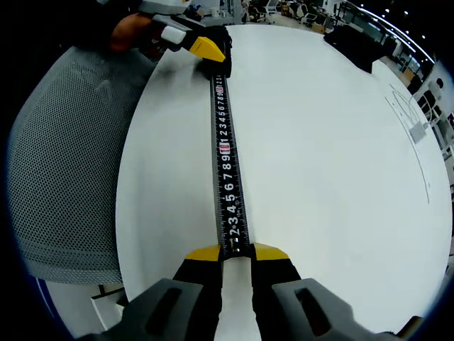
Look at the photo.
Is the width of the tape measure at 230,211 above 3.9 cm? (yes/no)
no

